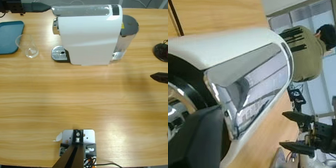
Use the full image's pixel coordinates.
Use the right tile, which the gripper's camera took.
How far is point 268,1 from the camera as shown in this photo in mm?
2696

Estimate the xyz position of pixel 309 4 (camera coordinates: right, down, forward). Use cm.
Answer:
(65.3, -89.4, 263.5)

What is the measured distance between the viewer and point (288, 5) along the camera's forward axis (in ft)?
8.718

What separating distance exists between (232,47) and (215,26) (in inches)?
17.01

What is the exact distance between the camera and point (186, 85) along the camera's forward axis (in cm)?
14.0

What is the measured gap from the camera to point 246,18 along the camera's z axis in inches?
31.10

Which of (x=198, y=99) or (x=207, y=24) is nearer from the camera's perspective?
(x=198, y=99)

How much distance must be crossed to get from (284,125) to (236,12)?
0.471 m

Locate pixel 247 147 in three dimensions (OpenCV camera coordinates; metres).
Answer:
(-0.012, 0.172, 0.586)

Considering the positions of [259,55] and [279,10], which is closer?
[259,55]

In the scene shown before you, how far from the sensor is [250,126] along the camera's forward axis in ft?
0.546

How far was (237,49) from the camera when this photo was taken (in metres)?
0.181

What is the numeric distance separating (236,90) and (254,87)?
0.029m

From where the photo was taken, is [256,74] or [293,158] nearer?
[256,74]

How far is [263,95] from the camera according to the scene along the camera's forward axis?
0.195 m

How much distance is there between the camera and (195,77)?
0.462 feet

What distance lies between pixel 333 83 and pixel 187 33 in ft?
8.785
